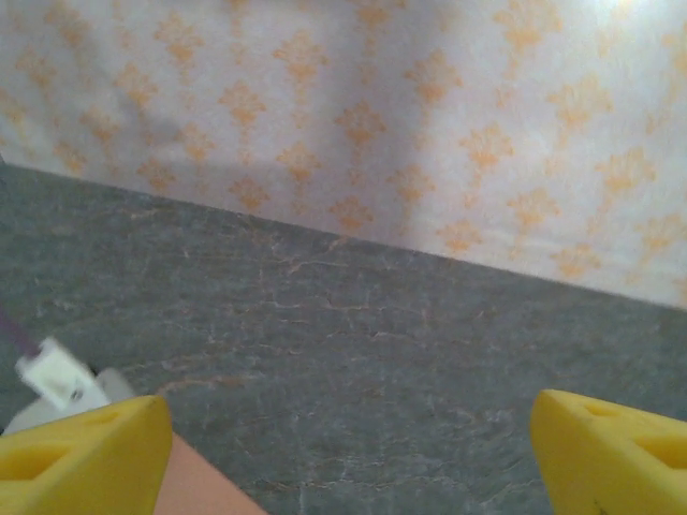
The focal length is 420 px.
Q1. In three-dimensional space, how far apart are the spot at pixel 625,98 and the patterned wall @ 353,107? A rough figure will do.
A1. ~267mm

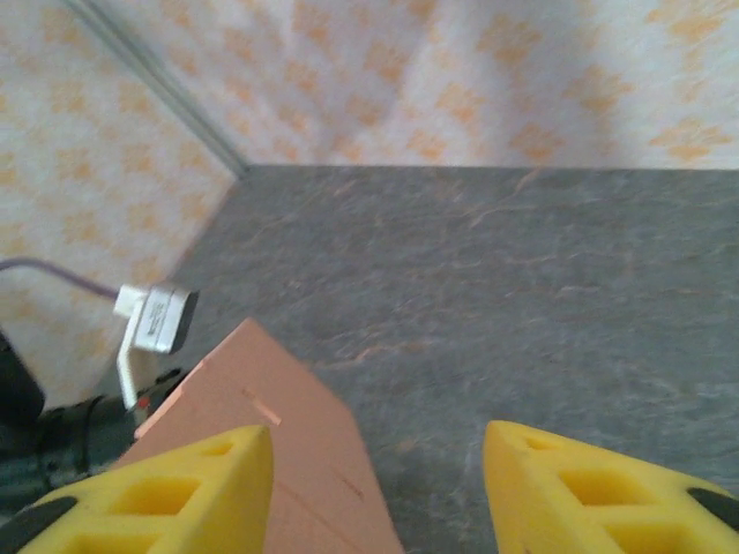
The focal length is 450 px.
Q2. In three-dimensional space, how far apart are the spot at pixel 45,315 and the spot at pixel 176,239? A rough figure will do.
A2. ~231mm

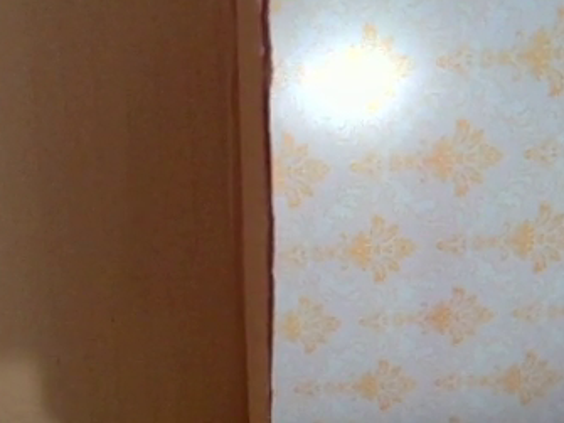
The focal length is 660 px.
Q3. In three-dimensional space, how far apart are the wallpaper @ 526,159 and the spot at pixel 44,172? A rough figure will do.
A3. ~438mm

